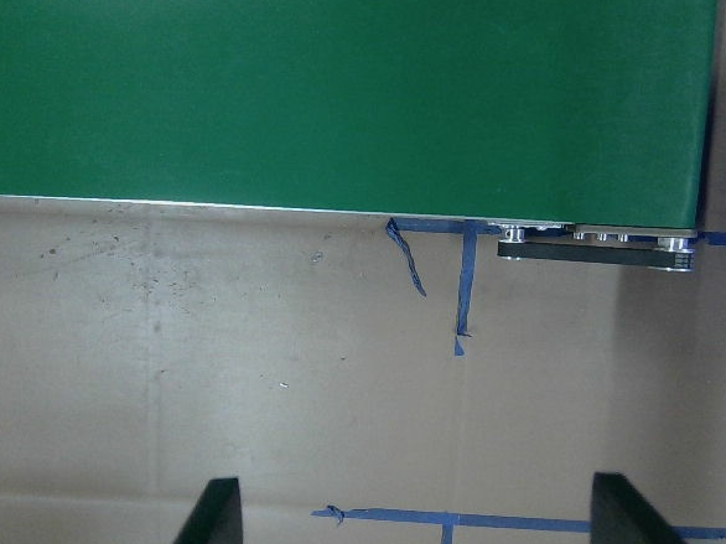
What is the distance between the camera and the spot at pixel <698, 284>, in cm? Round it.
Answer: 44 cm
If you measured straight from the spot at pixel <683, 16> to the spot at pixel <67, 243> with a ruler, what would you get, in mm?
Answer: 467 mm
